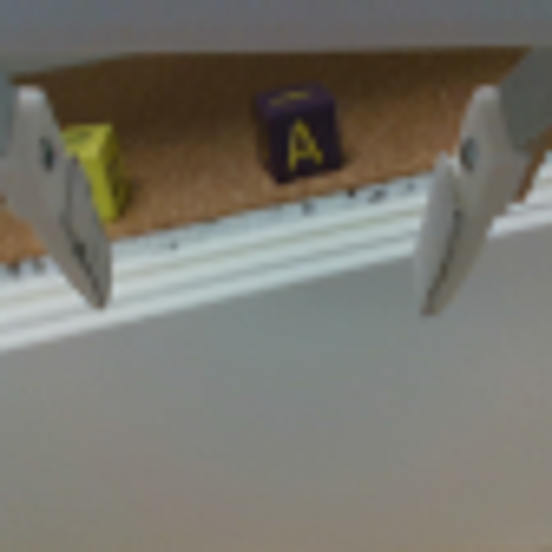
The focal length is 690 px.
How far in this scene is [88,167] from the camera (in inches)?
12.31

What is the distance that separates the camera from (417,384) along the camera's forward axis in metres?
0.245

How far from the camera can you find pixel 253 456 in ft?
0.755

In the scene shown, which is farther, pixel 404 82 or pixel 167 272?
pixel 404 82

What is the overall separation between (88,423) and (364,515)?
0.102 meters

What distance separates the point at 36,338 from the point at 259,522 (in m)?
0.124

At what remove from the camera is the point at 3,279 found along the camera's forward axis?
0.312 meters

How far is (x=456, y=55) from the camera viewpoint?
473 mm

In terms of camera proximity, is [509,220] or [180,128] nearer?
[509,220]

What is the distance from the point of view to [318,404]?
243 millimetres

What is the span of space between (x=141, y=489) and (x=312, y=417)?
6.1 cm

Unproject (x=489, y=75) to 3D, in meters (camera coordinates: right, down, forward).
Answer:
(0.128, -0.125, 0.431)

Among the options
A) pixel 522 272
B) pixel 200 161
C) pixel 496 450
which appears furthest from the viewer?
pixel 200 161

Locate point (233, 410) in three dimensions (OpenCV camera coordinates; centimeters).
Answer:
(-1.7, 4.7, 24.4)

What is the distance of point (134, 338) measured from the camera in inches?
10.82

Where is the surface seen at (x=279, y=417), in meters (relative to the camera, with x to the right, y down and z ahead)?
(-0.001, 0.049, 0.240)

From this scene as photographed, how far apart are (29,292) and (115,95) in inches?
9.15

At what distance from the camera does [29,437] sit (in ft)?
0.798

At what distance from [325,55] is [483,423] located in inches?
13.96

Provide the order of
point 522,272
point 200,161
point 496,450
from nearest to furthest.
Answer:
point 496,450
point 522,272
point 200,161

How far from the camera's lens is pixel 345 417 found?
0.779 feet

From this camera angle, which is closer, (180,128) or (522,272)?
(522,272)

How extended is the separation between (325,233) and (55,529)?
0.549 feet
